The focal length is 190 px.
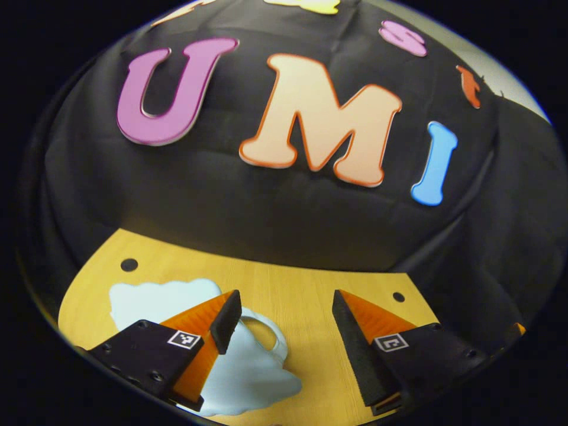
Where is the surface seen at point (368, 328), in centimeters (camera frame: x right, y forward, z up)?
(4.7, 7.9, -7.3)

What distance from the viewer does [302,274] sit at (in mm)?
535

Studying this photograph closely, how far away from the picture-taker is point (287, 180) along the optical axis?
16.14 inches

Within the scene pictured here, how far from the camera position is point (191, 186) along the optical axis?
411 mm

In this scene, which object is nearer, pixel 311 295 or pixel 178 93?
pixel 178 93

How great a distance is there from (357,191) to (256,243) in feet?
0.991

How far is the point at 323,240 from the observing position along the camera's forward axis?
498 millimetres

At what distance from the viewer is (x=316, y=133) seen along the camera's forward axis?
0.353m

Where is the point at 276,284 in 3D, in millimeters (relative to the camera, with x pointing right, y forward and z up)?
(-23, 481, -220)

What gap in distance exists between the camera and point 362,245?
1.678 feet

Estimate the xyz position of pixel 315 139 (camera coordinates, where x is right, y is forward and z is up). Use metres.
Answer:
(0.064, 0.360, 0.171)

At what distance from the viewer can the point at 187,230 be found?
0.484 metres

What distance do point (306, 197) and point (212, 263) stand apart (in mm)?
331

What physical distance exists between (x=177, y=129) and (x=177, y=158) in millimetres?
79

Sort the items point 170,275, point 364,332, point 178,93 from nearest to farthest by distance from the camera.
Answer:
point 364,332
point 178,93
point 170,275

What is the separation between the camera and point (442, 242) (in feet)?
1.783

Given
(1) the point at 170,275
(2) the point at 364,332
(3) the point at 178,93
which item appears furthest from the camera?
(1) the point at 170,275

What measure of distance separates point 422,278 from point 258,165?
0.809 meters

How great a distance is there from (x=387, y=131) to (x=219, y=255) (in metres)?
0.581

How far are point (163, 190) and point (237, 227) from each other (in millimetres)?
229

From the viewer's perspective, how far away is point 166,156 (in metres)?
0.363

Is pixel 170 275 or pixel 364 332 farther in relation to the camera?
pixel 170 275
